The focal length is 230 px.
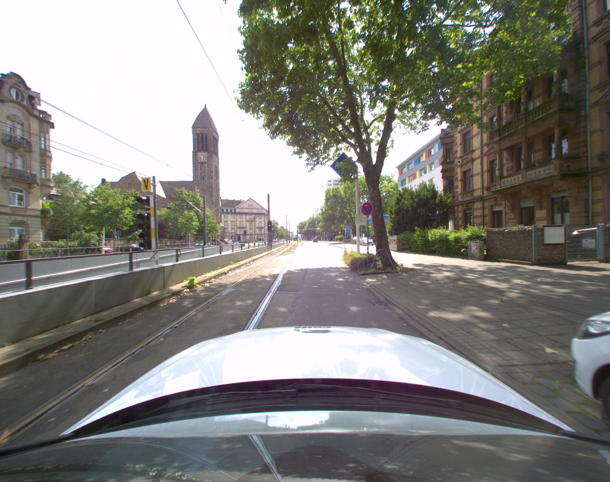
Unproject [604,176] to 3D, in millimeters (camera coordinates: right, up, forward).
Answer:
(15180, 3187, 11742)

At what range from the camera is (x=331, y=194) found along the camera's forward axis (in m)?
67.2

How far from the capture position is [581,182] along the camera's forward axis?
1249cm

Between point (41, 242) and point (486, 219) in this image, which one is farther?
point (41, 242)

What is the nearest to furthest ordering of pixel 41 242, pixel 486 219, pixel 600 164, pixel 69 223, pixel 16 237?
pixel 600 164, pixel 486 219, pixel 16 237, pixel 41 242, pixel 69 223

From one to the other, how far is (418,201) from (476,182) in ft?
17.9

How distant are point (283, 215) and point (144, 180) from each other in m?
51.5

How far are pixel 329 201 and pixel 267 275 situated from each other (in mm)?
62986

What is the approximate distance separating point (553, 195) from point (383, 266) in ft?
43.5

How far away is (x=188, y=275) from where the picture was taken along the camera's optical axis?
7883 mm

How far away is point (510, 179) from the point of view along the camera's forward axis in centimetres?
1574

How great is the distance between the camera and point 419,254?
17.3 metres

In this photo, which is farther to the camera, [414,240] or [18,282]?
[414,240]

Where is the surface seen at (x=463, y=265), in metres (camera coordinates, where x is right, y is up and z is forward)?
(7.00, -1.15, 10.32)

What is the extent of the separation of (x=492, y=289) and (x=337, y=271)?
19.8 feet

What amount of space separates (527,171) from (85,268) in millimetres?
26824

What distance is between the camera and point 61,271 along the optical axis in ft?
37.0

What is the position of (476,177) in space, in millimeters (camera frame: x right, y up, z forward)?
(14794, 5435, 20238)

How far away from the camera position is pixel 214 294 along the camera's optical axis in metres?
6.42

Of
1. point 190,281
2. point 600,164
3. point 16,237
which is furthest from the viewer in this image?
point 16,237

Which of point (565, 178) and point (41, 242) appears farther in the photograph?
point (41, 242)

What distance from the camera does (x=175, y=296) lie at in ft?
19.8

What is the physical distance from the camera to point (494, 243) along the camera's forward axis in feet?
39.0
